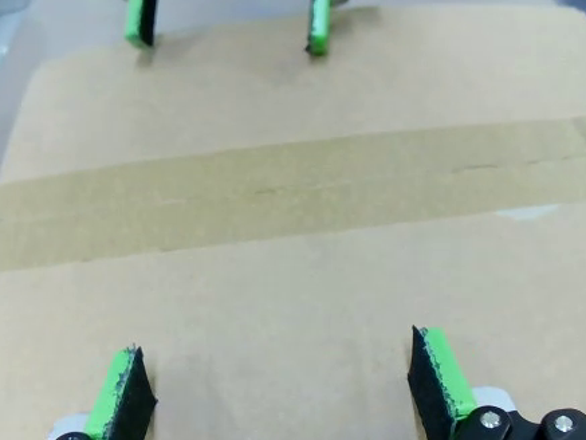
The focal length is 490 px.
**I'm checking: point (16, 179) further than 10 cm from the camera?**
yes

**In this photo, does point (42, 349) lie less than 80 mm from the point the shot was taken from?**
no

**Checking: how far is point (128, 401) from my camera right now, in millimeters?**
It's about 116 mm away.

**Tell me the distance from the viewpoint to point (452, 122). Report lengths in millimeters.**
About 207 mm.

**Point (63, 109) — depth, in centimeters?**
The depth is 22.6 cm.

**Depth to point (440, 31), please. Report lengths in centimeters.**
The camera is 24.5 cm from point (440, 31).

